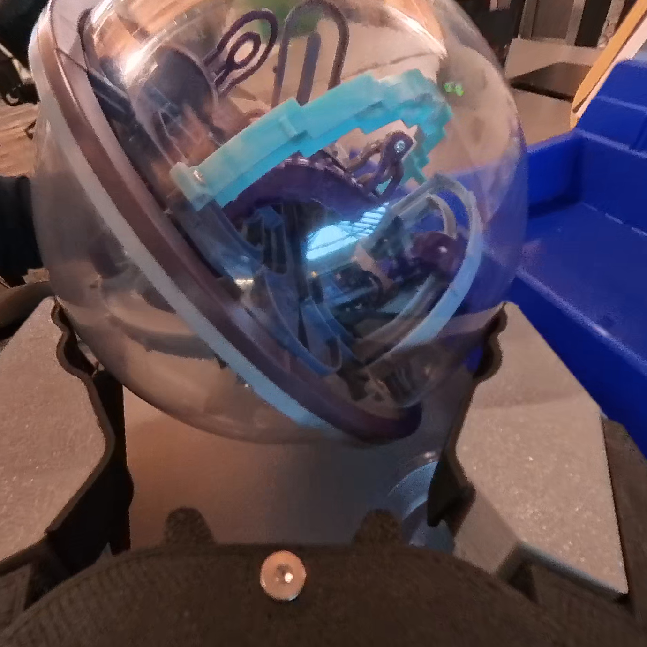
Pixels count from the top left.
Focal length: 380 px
The point at <443, 98> appears at a camera distance of 9.2 centimeters.
The depth of the point at <61, 186> is 7.5 centimeters.
The teal ramp at <308, 129> sits 7.8 centimeters from the camera.
The distance from the point at <443, 98> to the teal ramp at <308, 129> is 3.6 centimeters.
Measured point to point, the point at <61, 186> and the point at <52, 463> are 5.7 centimeters apart.
The estimated depth of the point at <439, 321> from the camera is 9.5 centimeters.
Measured from the camera, the point at <52, 463> is 6.3 centimeters away.
A straight line from the point at <120, 313> to the point at <77, 222> would be 2.2 centimeters long.
